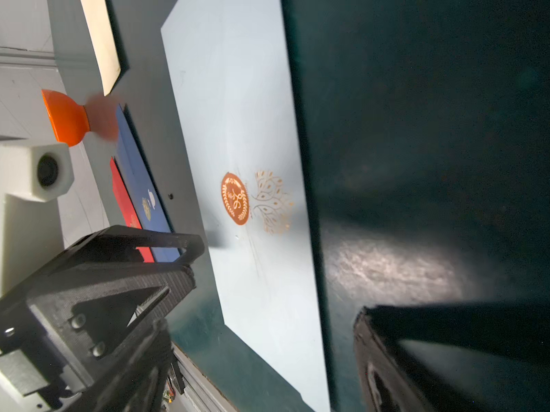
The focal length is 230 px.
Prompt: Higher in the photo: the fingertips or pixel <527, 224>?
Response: Pixel <527, 224>.

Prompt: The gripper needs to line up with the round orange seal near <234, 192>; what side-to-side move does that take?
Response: Left 1.5 centimetres.

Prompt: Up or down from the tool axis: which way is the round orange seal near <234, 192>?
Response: Up.

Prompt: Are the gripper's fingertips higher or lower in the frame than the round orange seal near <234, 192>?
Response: Lower.

